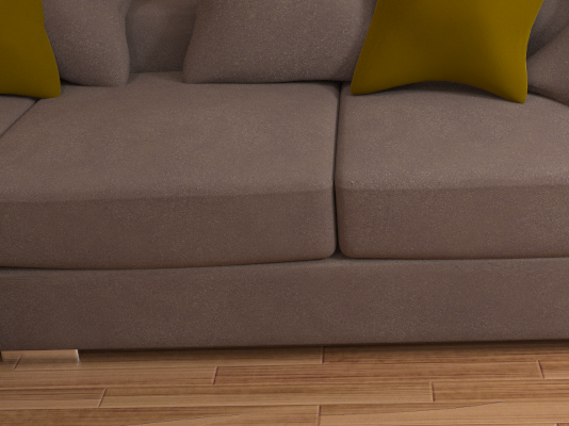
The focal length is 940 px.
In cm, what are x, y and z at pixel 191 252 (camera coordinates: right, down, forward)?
(-24, 10, 246)

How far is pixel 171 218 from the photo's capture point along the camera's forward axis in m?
2.42

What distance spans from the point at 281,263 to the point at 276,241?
77 mm

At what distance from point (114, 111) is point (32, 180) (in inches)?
17.8

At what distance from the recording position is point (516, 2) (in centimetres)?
260

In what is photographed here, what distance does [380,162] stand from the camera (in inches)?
94.1

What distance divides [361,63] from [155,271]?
900mm

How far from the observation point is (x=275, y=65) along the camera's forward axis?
2959 millimetres

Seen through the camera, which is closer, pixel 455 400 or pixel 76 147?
pixel 455 400

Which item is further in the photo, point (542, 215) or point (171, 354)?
point (171, 354)

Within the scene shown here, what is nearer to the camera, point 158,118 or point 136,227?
point 136,227

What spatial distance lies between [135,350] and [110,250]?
37 centimetres

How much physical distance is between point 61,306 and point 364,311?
2.67 ft

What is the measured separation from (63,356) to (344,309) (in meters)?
0.81

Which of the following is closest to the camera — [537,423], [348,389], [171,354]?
[537,423]

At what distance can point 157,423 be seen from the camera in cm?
241

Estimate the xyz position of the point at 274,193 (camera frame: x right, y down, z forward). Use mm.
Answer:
(-25, -50, 2370)

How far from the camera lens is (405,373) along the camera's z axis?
2.52 m

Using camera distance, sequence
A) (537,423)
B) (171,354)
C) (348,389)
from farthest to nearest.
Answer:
1. (171,354)
2. (348,389)
3. (537,423)

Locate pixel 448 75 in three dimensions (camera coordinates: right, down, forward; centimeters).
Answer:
(47, -40, 271)

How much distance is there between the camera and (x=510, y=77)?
2.60 meters

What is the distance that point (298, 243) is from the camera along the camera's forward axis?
95.7 inches

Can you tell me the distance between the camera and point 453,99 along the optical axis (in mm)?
2701
